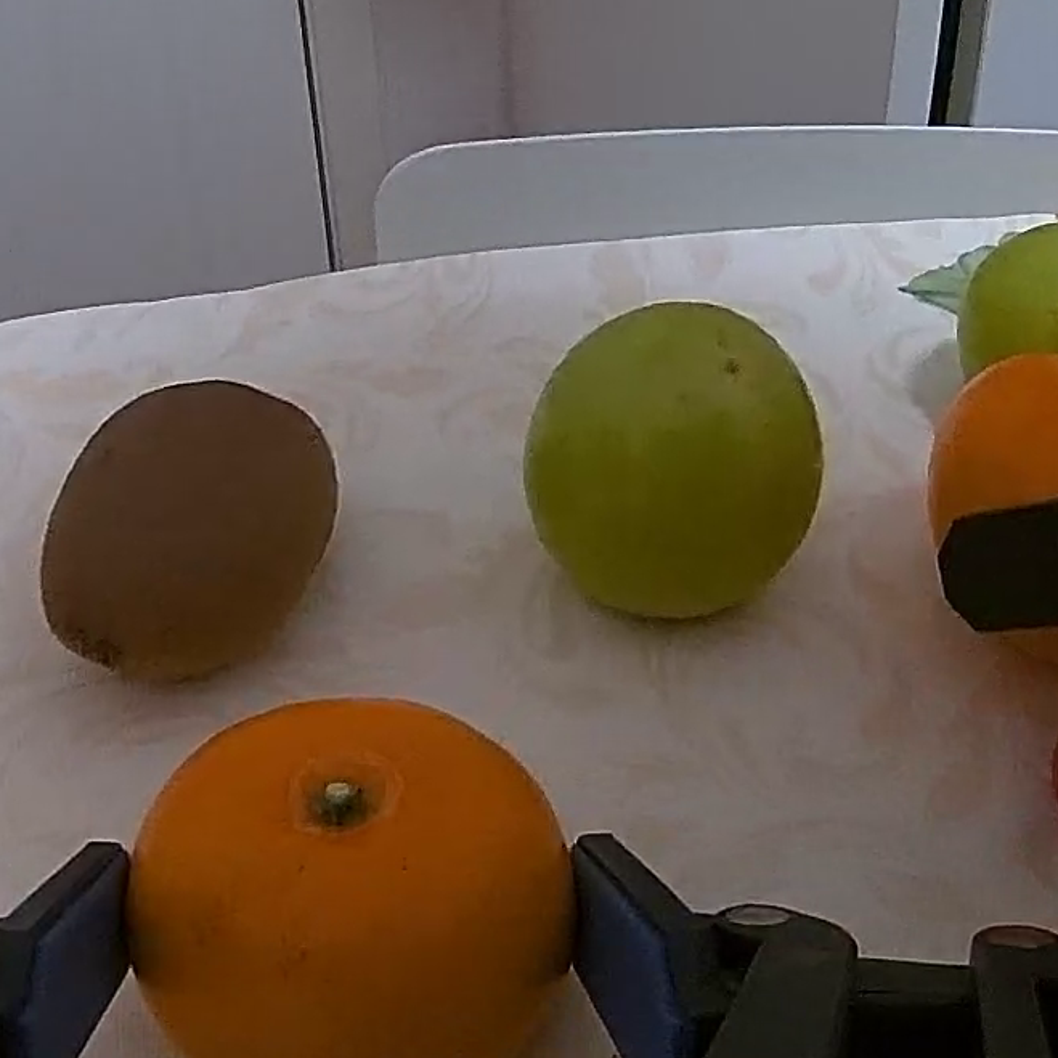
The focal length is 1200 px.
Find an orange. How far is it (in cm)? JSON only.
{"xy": [350, 912], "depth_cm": 12.3}
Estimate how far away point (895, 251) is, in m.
0.294
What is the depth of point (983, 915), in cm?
16.3
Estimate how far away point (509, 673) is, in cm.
20.9
